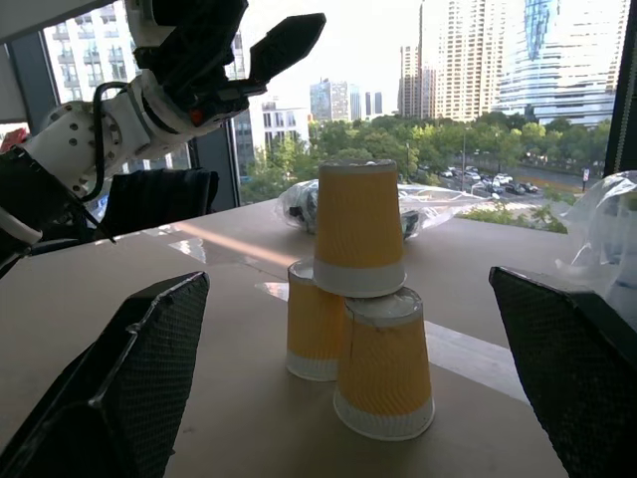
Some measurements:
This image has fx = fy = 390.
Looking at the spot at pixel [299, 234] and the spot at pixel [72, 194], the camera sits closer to the spot at pixel [72, 194].
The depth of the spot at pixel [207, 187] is 1.187m.
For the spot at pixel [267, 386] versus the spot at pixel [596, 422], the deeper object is the spot at pixel [267, 386].
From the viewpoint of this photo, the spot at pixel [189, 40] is 0.237m away.
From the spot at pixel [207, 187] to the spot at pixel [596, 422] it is 1.191m.
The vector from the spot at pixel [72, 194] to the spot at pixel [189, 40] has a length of 0.156m.
